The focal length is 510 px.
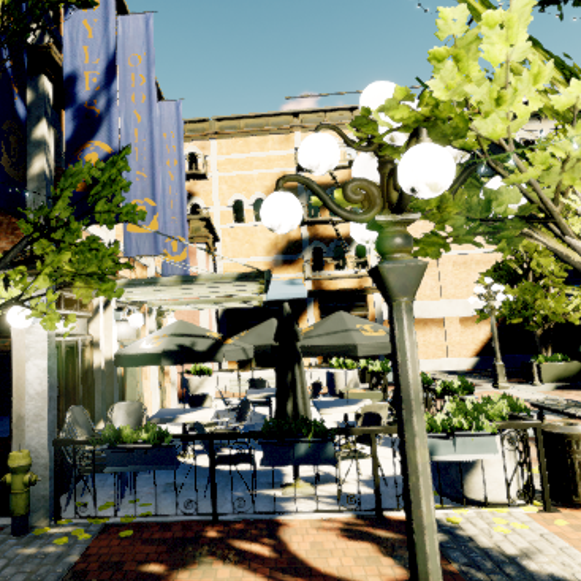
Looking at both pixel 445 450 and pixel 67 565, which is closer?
pixel 67 565

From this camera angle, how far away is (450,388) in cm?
932

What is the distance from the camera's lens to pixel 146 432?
20.1ft

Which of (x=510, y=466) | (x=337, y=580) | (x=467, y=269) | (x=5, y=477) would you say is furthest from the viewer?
(x=467, y=269)

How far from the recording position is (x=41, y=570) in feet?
16.1

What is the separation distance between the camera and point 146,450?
5985 mm

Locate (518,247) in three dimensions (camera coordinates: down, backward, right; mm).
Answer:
(-1487, -18149, 7426)

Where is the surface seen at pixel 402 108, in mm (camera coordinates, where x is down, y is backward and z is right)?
(-872, -2479, 516)

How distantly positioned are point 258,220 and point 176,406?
34.8 feet

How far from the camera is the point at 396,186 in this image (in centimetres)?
281

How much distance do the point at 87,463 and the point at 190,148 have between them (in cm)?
1945

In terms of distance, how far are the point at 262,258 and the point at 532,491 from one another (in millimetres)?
17576

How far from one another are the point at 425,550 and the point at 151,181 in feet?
27.8

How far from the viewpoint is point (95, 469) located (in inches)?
271

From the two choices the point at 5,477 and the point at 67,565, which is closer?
the point at 67,565

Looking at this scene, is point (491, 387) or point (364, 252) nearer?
point (491, 387)

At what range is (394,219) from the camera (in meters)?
2.91

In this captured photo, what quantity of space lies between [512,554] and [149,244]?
7.33 m

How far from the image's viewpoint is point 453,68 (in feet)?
7.81

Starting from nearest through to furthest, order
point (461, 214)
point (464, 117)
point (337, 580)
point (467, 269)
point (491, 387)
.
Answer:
point (464, 117)
point (461, 214)
point (337, 580)
point (491, 387)
point (467, 269)

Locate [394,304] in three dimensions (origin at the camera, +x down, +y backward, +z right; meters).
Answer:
(0.07, -2.94, 0.56)

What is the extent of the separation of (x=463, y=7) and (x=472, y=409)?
5759mm

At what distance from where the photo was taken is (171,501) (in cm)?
699
